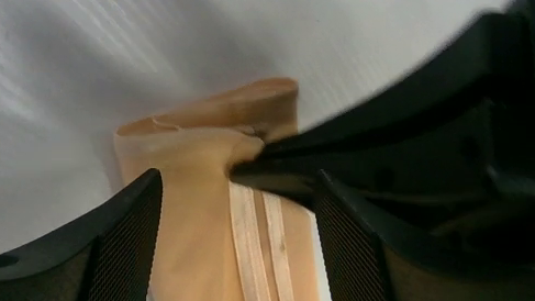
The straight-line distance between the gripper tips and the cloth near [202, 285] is 7.3cm.
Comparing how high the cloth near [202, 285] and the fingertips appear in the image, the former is lower.
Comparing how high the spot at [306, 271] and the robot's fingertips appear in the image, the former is lower.
